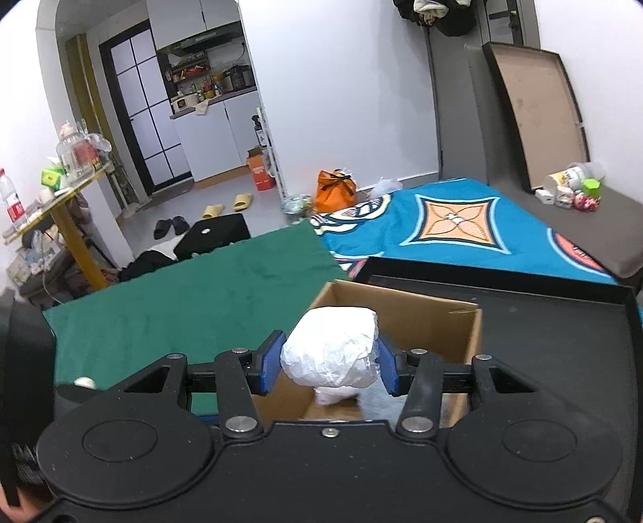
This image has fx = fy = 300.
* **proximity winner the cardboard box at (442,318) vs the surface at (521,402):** The surface at (521,402).
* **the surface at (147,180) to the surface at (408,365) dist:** 3.342 metres.
